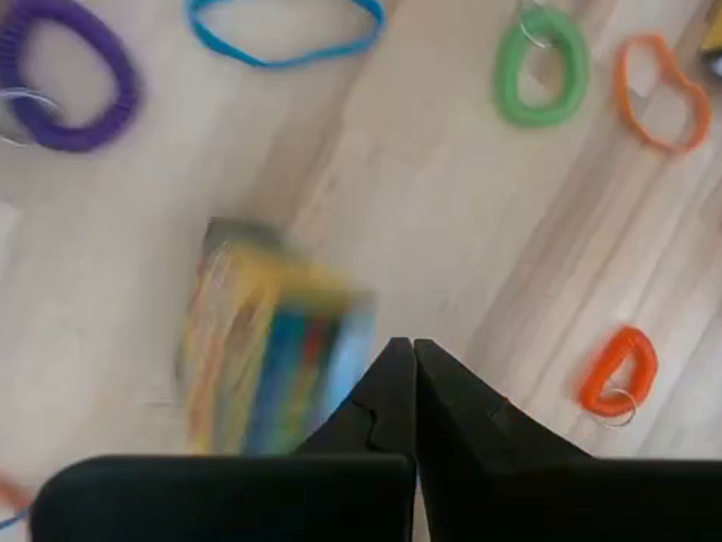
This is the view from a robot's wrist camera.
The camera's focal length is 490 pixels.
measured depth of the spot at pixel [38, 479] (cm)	21
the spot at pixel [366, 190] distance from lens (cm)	22
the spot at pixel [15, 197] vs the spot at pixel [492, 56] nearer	spot at pixel [15, 197]
